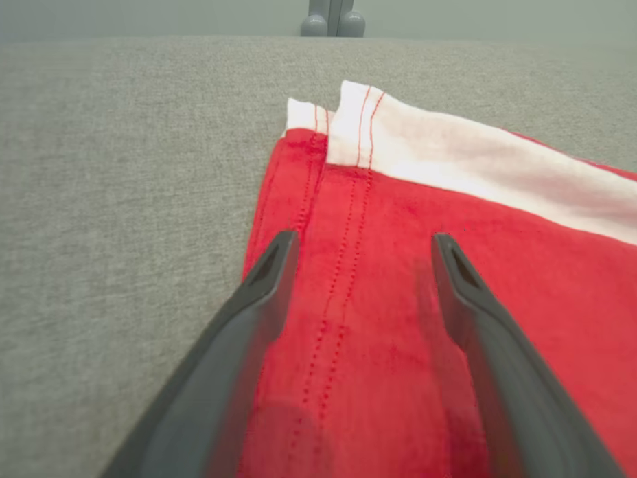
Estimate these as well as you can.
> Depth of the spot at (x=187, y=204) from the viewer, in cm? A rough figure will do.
About 11 cm.
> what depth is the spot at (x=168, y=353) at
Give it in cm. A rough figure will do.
Somewhere near 8 cm.
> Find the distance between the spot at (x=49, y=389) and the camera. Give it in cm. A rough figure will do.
8 cm, roughly.
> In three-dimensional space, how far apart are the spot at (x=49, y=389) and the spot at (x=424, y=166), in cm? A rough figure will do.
My estimate is 13 cm.
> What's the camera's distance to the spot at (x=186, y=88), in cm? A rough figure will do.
14 cm, roughly.
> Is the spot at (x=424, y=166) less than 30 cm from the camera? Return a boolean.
True
